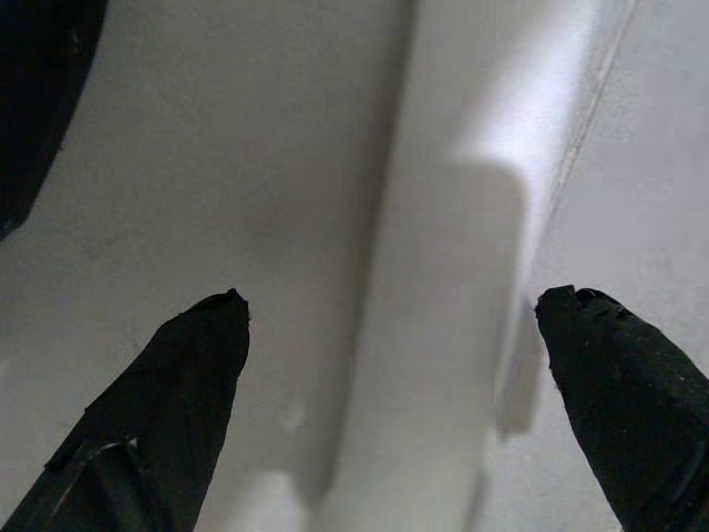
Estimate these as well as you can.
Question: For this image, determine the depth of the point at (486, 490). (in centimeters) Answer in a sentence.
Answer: The depth of the point at (486, 490) is 12.9 cm.

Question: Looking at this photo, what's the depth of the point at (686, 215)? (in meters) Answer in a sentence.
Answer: The point at (686, 215) lies at roughly 0.112 m from the camera.

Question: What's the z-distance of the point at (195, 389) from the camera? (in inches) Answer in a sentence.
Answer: The camera is separated from the point at (195, 389) by 2.8 in.

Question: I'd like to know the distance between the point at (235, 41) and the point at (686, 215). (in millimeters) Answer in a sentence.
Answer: The segment joining the point at (235, 41) and the point at (686, 215) has a length of 119 mm.

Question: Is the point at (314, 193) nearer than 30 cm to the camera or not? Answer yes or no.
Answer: Yes

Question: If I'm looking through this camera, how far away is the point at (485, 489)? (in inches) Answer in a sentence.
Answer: The camera is separated from the point at (485, 489) by 5.1 in.

